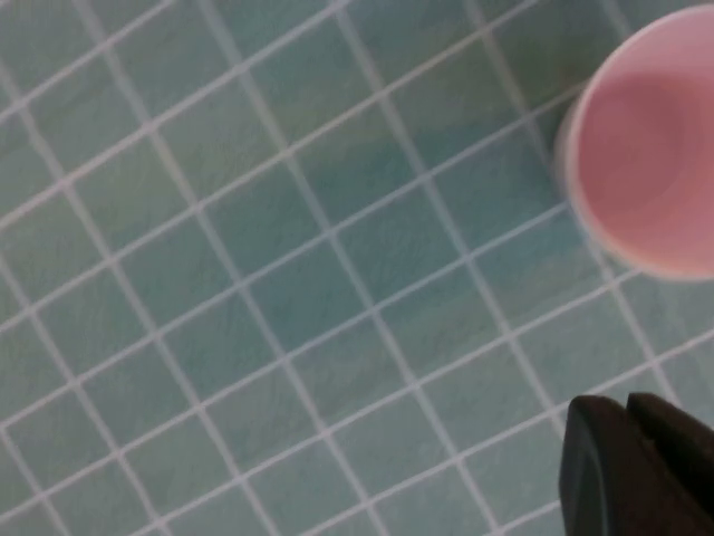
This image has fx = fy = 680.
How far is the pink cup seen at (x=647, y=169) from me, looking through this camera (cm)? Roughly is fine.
Close to 28 centimeters.

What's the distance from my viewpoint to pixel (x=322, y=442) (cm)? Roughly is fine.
32 centimeters from the camera.

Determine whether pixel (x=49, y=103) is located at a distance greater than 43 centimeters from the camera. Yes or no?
no

